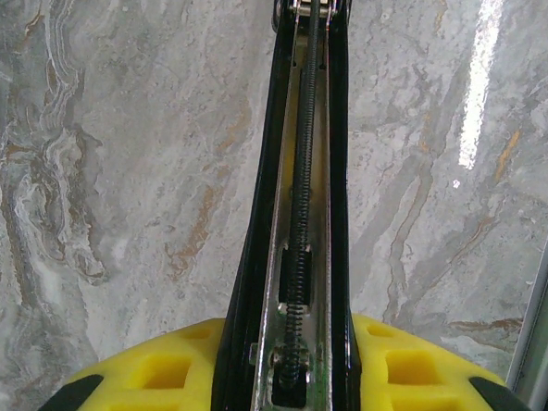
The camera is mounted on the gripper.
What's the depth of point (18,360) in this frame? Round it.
By my estimate, point (18,360) is 28 centimetres from the camera.

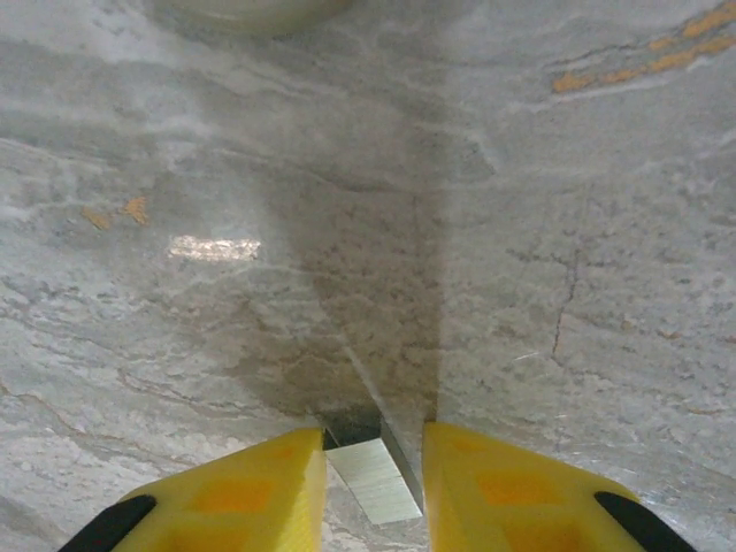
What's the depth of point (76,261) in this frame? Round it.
By my estimate, point (76,261) is 8 centimetres from the camera.

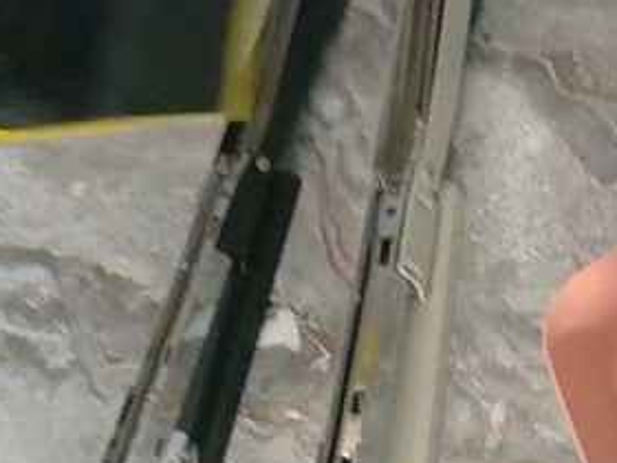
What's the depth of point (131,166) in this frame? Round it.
By my estimate, point (131,166) is 46 centimetres from the camera.

